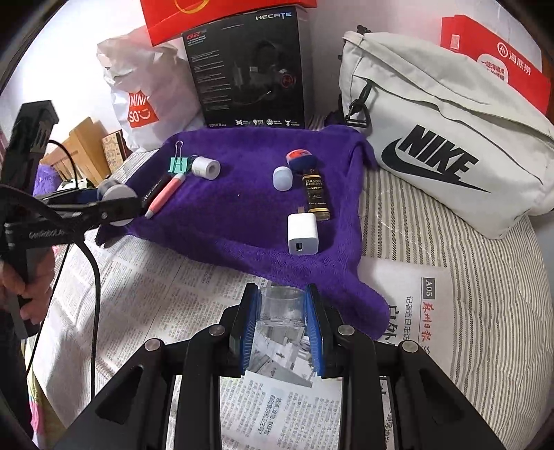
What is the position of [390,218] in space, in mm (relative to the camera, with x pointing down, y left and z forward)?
(-19, -123, 220)

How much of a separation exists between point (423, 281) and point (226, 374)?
0.178m

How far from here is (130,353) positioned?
0.149 metres

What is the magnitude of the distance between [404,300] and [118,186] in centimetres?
26.9

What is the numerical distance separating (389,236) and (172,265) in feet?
0.778

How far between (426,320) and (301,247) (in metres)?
0.131

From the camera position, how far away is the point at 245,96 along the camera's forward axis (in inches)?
12.55

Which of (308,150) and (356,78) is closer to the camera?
(356,78)

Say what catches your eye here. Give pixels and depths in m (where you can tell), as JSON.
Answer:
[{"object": "small clear plastic cup", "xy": [280, 306]}, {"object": "newspaper", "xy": [166, 283], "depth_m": 0.198}]

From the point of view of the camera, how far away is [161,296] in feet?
0.623

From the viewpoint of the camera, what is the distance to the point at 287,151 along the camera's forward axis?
0.294 metres

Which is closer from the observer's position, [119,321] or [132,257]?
[119,321]

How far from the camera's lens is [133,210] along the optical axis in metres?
0.150

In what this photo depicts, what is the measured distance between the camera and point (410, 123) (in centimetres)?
18.3

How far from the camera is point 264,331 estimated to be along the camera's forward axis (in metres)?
0.164

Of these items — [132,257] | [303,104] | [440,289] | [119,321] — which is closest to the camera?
[440,289]

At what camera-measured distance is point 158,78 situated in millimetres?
256

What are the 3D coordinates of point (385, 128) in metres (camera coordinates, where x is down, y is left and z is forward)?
(-0.129, -0.125, 0.213)
